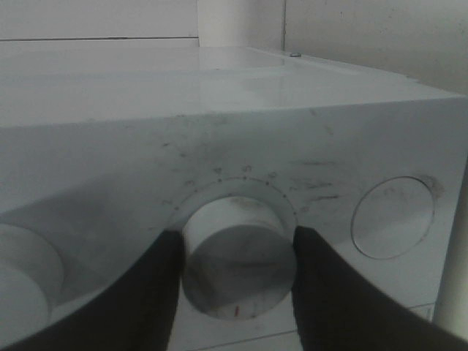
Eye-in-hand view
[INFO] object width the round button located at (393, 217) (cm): 3.5
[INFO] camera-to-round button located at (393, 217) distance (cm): 14.0
